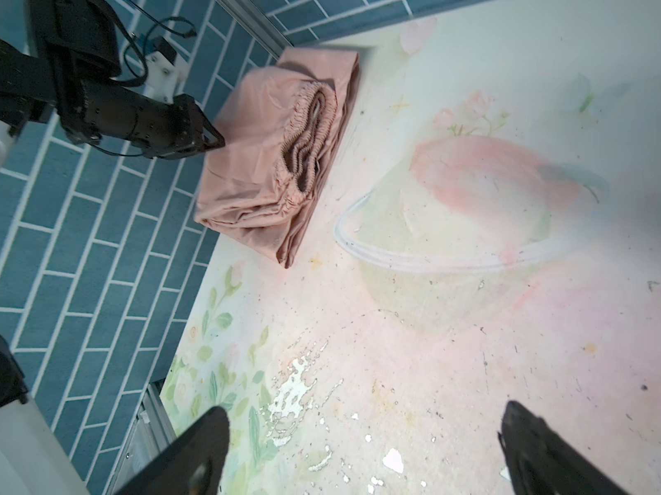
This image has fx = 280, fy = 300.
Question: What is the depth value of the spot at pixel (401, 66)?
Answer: About 37.0 centimeters from the camera.

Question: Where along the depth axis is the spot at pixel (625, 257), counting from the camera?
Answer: Depth: 17.9 centimeters.

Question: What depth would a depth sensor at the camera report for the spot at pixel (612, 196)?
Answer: It's roughly 19.2 centimeters from the lens.

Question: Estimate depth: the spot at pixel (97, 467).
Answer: Depth: 61.6 centimeters.

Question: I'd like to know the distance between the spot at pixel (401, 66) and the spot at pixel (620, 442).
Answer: Approximately 41.5 centimeters.

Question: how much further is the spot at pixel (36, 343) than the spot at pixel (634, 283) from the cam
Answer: The spot at pixel (36, 343) is farther by 33.0 centimeters.

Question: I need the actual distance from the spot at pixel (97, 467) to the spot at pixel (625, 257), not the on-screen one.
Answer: I'd say 91.7 centimeters.

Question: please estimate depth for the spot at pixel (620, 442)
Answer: Close to 15.9 centimeters.

